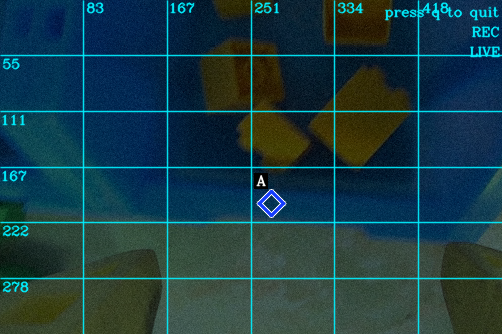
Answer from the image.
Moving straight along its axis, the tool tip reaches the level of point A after 63 mm.
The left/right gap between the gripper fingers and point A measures 11 mm left.
